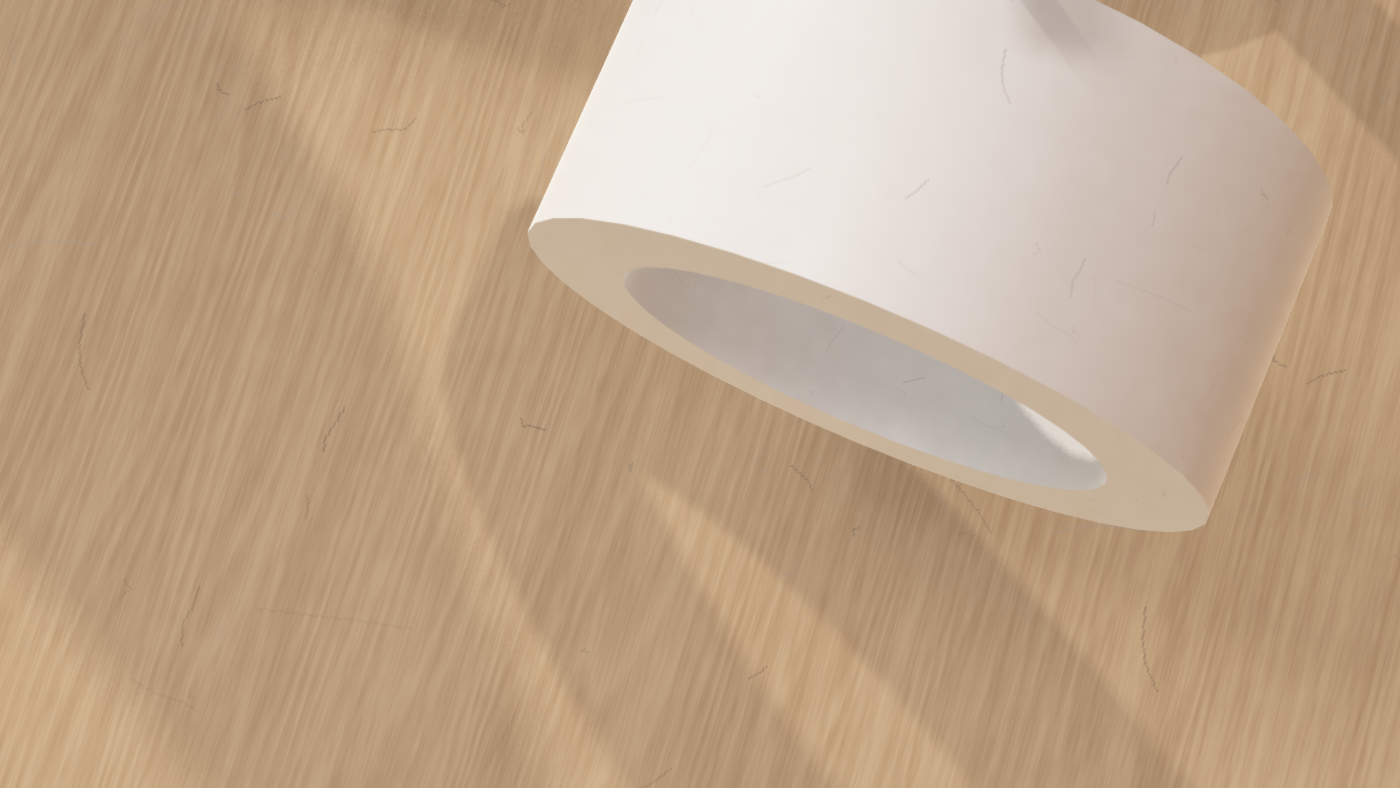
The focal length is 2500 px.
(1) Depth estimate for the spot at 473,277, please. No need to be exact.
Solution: 51 cm.
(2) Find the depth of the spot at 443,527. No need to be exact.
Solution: 50 cm.
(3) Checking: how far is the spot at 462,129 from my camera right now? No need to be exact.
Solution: 52 cm.
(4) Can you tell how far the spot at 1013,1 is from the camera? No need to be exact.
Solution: 32 cm.
